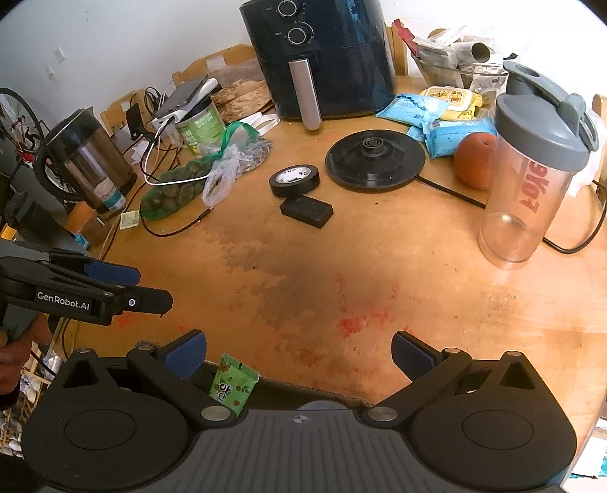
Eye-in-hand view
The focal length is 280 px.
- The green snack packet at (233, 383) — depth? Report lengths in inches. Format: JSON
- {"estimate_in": 7.9}
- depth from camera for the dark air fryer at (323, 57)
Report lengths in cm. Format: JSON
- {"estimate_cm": 38.1}
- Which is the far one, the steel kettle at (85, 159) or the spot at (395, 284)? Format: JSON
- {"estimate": "steel kettle at (85, 159)"}
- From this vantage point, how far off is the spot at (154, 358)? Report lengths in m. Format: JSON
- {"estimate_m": 0.078}
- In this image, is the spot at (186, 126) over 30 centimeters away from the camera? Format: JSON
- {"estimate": true}
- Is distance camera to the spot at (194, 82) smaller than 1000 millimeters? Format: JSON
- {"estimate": true}
